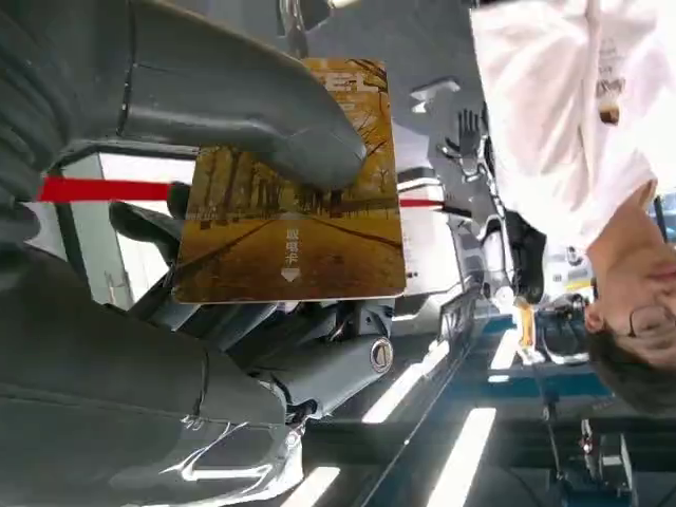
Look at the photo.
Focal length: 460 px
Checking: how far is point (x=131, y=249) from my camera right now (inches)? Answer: 122.8 in
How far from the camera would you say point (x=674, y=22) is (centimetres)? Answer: 66.6 cm
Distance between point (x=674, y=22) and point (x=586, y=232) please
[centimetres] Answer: 33.7 cm
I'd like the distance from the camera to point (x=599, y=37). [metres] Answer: 0.567 m
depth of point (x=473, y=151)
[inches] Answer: 72.9 in
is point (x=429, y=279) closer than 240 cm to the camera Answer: no
